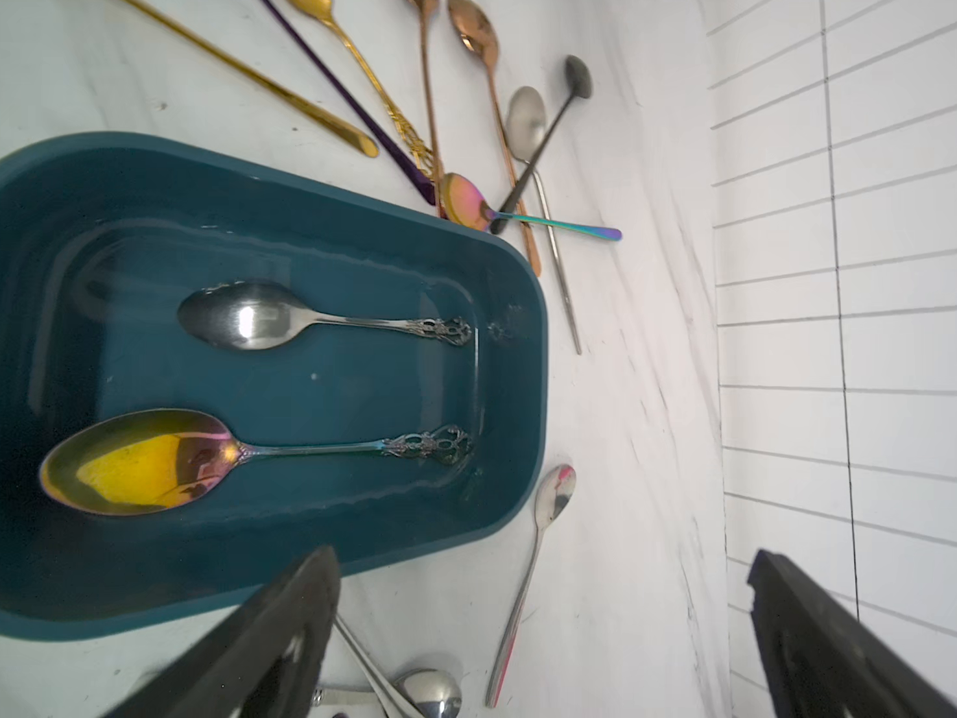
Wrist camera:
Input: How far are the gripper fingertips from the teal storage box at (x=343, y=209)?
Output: I estimate 7.3 inches.
